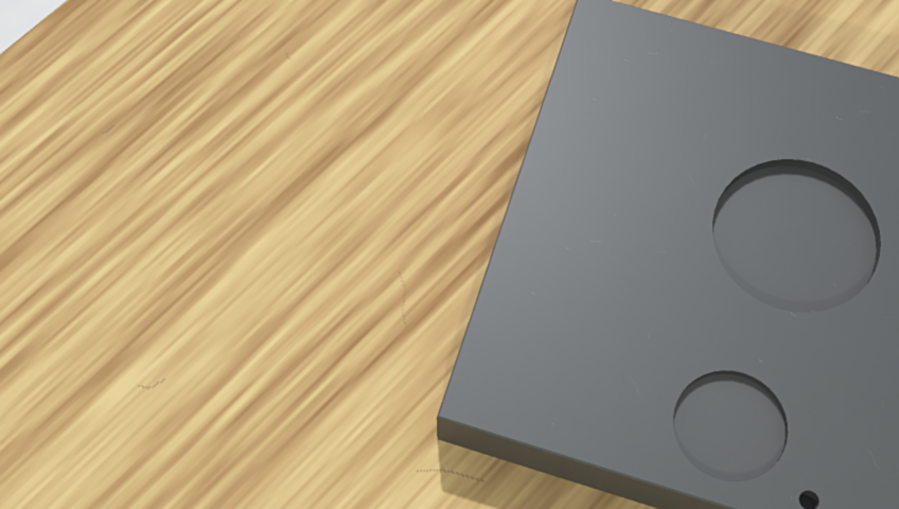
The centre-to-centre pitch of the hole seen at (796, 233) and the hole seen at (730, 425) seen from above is 0.06 metres.
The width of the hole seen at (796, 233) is 0.05 metres.
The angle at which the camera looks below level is 67°.
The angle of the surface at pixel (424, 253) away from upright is 90°.
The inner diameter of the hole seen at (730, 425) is 0.03 metres.
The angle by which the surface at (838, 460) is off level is 0°.
